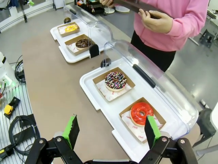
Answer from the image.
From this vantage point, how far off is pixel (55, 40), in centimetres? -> 75.3 centimetres
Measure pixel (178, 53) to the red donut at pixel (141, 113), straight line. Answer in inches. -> 87.9 inches
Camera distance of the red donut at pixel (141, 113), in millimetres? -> 467 millimetres
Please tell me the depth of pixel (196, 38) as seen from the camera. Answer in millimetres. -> 2643 millimetres
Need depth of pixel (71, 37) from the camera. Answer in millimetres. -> 763 millimetres
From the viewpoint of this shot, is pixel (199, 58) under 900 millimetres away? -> no
